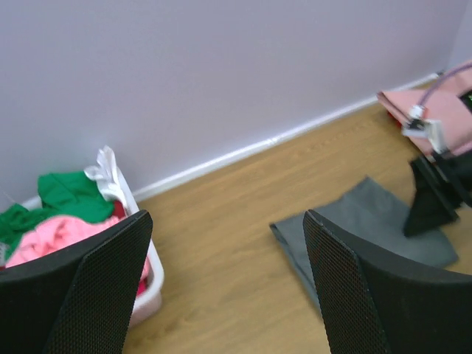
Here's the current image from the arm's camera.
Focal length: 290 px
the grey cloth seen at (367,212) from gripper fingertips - 43 centimetres
